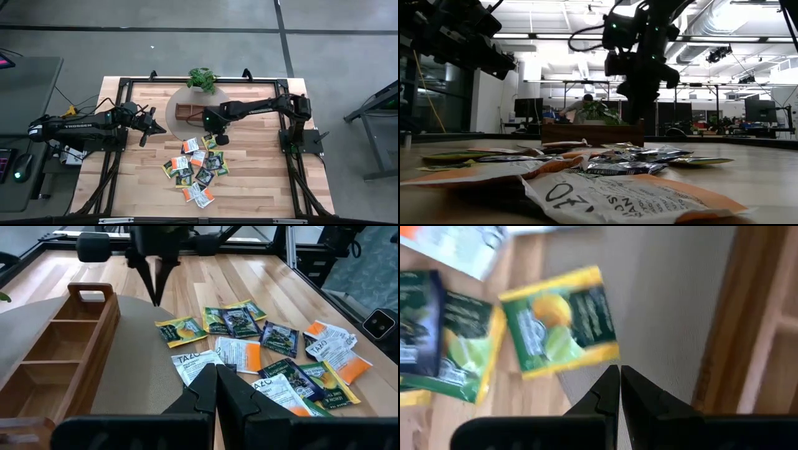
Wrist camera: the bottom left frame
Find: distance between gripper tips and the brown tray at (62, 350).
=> 0.284 metres.
